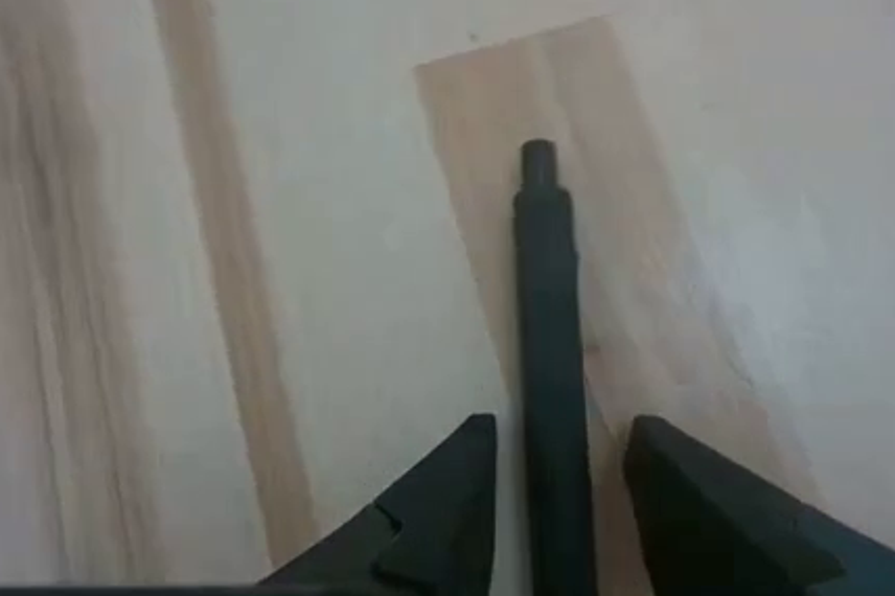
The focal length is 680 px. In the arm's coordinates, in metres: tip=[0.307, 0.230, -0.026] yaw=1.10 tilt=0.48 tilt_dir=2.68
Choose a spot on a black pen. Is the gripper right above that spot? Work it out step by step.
Black pen: pixel (553, 371)
Where the gripper would land: (567, 445)
Offset right in the picture ≈ -0.004 m
Offset up in the picture ≈ 0.012 m
Picture right, in the arm's axes = (cos(yaw), sin(yaw)) = (cos(1.10), sin(1.10)) = (0.454, 0.891)
Picture up, in the arm's axes = (-sin(yaw), cos(yaw)) = (-0.891, 0.454)
Move = offset right × picture right + offset up × picture up = -0.004 × (0.454, 0.891) + 0.012 × (-0.891, 0.454) = (-0.013, 0.002) m
Goal = tip + move = (0.307, 0.230) + (-0.013, 0.002) = (0.294, 0.232) m
Length of the move = √((-0.013)² + 0.002²) = 0.013 m
Lined up (within 0.02 m)? 0.013 < 0.02, so yes
